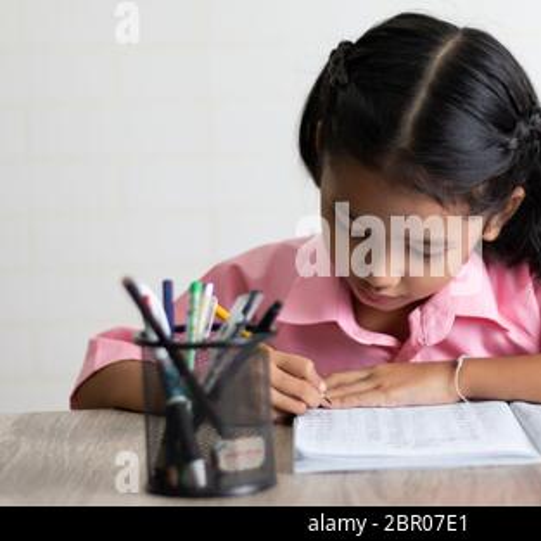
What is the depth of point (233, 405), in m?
1.097
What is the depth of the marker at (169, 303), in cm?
119.1
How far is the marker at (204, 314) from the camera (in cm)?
115.0
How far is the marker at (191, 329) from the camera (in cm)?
114.1
